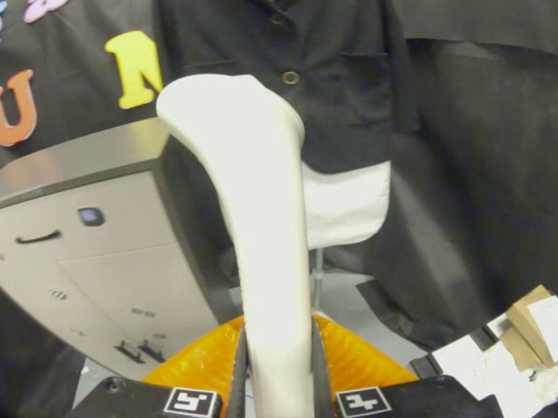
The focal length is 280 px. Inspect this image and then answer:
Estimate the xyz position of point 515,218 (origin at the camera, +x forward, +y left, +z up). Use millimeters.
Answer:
(565, -654, -31)

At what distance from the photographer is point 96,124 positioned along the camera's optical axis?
78.7 cm

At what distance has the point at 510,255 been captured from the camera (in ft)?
2.017

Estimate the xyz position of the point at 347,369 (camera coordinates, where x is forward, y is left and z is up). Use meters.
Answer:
(0.087, -0.026, -0.070)

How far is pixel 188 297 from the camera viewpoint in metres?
0.539

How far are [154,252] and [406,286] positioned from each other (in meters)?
1.170

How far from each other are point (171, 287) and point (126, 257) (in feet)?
0.403

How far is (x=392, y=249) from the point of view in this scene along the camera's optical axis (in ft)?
4.123

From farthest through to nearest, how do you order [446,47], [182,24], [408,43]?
1. [408,43]
2. [446,47]
3. [182,24]

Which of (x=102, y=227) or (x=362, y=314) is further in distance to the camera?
(x=362, y=314)

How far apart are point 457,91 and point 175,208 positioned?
765mm

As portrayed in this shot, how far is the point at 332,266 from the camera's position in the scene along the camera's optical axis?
1.607 meters

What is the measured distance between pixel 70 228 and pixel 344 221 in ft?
1.693

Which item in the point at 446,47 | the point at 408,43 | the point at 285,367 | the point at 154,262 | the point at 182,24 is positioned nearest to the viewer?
the point at 285,367

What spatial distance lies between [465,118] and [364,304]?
1.151 metres

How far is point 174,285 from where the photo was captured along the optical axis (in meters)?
0.508

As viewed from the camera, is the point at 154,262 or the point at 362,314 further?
the point at 362,314

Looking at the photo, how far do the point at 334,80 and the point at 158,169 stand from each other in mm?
335

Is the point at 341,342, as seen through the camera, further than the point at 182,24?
No

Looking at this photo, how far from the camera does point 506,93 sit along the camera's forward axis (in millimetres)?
437

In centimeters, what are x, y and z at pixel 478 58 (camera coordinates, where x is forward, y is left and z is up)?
(45.4, -49.7, 43.5)

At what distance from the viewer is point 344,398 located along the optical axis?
0.064m

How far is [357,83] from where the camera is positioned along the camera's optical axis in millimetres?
435
